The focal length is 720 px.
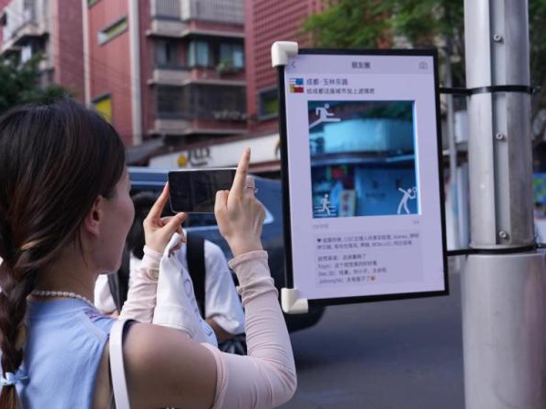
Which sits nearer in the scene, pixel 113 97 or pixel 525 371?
pixel 525 371

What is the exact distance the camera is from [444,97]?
15.0 meters

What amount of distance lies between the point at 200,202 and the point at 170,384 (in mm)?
461

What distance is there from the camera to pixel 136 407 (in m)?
1.17

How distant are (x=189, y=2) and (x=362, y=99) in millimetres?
31473

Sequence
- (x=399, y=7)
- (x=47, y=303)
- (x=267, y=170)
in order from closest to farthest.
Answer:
(x=47, y=303)
(x=399, y=7)
(x=267, y=170)

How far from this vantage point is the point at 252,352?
1.36 metres

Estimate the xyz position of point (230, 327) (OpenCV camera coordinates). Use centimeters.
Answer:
(-17, 50, 291)

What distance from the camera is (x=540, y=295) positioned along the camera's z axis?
6.96 feet

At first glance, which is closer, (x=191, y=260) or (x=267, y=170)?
(x=191, y=260)

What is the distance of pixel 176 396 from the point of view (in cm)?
119

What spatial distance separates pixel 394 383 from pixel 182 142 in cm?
2827

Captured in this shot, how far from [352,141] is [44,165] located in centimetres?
113

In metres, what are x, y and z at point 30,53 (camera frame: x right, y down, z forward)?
(-12.45, -7.77, 36.50)

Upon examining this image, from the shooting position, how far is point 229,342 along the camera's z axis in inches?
117

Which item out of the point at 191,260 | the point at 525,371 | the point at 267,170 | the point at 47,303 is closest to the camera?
the point at 47,303

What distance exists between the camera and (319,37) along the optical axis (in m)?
15.1

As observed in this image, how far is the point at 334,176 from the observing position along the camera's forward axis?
6.75 feet

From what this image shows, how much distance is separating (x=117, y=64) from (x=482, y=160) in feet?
108

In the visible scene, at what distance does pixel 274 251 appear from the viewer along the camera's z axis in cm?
599

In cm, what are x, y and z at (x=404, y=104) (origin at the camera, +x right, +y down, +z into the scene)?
(39, -30, 215)

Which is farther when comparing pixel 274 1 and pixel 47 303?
pixel 274 1

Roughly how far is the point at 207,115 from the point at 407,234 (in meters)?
30.9
